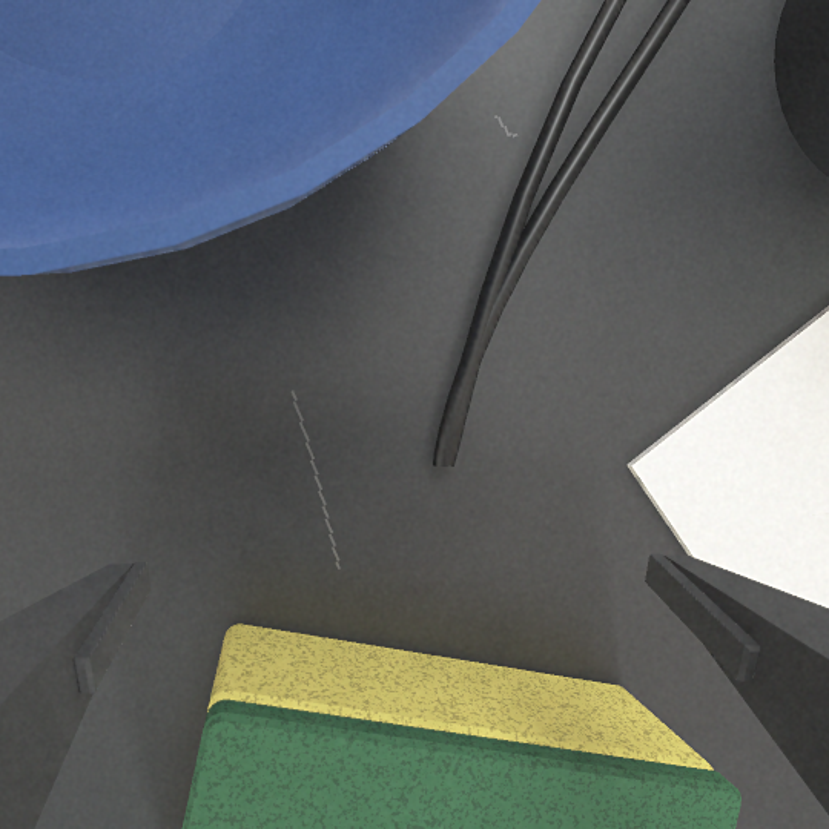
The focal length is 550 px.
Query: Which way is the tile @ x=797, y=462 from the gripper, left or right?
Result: Right
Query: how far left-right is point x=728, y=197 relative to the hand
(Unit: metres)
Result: Right: 0.091 metres
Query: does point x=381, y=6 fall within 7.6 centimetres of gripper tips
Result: No
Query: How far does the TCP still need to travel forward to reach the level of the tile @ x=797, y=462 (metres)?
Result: 0.054 metres
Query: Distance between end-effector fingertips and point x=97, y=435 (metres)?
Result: 0.079 metres
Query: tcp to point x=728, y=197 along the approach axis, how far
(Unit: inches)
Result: 2.8 inches
